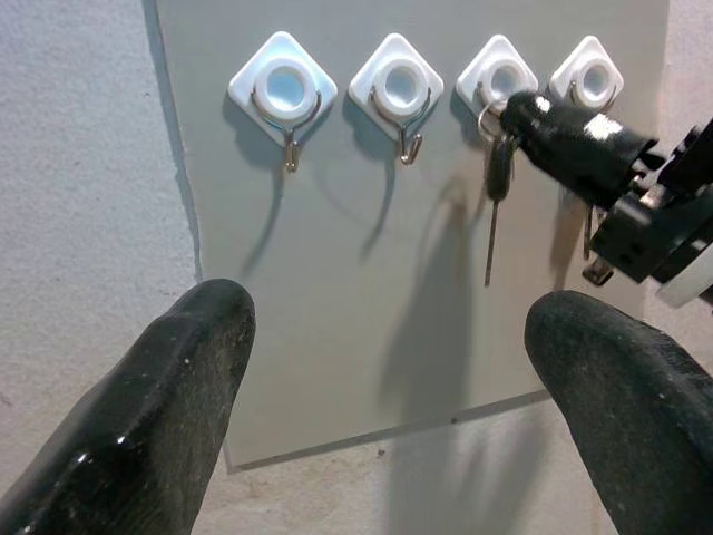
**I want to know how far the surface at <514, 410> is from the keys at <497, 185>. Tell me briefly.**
Close to 16.3 cm.

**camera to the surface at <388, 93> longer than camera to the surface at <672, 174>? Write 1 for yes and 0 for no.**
1

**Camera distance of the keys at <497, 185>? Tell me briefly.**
23.4 cm from the camera.

